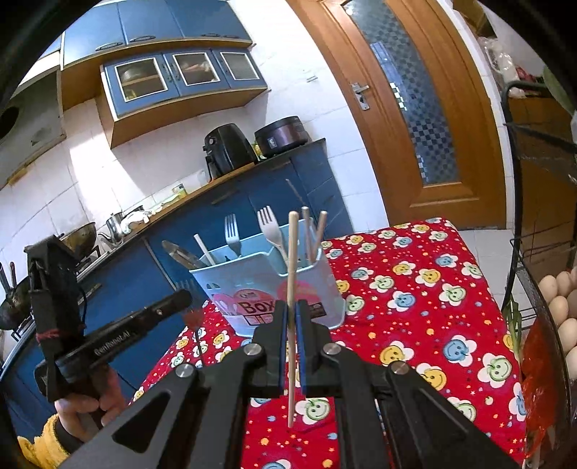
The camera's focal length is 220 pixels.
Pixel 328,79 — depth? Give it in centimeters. 108
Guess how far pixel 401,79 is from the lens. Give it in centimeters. 84
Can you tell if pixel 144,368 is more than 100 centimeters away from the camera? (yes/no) no
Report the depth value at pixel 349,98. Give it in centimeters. 108
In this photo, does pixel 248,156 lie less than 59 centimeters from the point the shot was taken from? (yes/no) no
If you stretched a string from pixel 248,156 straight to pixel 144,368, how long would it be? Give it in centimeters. 113
